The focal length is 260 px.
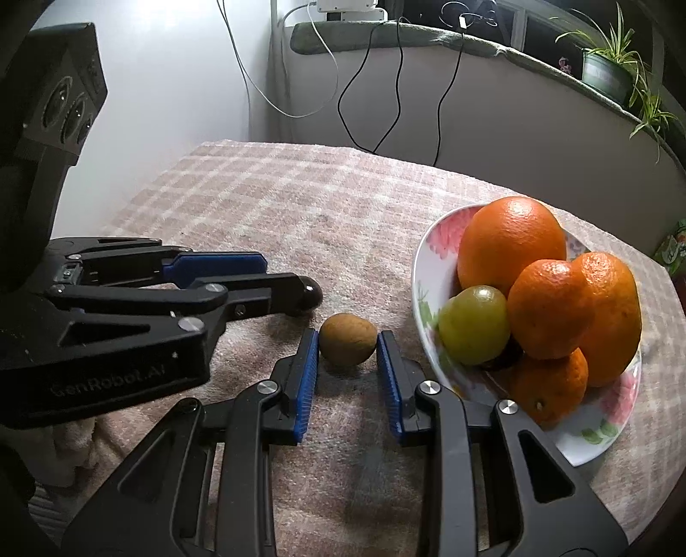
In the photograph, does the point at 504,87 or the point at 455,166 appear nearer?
the point at 504,87

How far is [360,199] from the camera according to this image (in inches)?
8.76

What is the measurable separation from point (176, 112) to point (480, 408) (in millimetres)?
460

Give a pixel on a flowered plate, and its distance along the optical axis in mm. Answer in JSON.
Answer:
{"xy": [422, 266], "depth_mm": 129}

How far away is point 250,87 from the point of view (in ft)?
1.36

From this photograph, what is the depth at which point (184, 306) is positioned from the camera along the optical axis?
0.07m

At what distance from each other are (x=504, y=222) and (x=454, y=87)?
44.4 centimetres

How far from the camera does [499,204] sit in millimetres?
117

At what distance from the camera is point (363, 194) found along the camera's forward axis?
0.23 metres

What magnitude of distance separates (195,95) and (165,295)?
0.41m

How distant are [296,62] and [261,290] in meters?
0.56

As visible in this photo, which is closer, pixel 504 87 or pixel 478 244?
pixel 478 244

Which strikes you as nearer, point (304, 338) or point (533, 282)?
point (533, 282)

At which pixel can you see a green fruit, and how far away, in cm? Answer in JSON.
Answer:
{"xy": [474, 324], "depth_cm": 8.9}

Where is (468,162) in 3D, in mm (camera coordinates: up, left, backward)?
(232, -265, -489)

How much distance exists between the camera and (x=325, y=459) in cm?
9.2

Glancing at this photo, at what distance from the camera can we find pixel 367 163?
27.1 cm

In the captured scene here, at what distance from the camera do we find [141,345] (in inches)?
1.79

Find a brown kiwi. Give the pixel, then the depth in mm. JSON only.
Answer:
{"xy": [348, 341], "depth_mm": 111}

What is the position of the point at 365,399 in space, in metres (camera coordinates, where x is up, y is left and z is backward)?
(-0.059, -0.010, -0.111)
